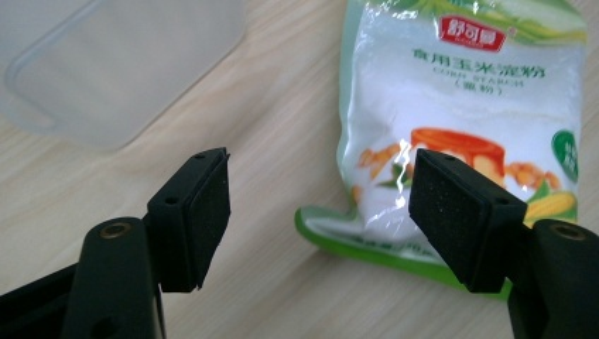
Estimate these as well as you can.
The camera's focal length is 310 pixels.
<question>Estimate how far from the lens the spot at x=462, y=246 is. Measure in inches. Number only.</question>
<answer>3.1</answer>
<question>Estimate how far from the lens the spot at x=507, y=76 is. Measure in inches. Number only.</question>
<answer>6.8</answer>
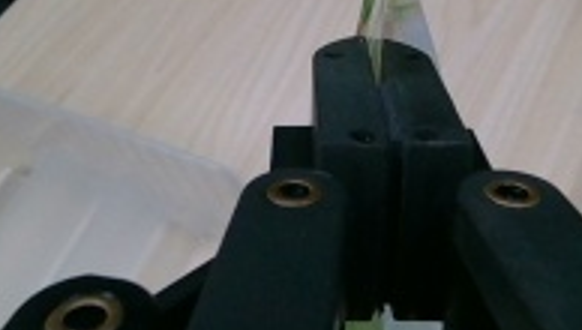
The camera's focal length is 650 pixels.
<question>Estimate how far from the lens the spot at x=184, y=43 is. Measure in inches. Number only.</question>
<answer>18.4</answer>
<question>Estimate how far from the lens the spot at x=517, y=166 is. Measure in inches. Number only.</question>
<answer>14.2</answer>
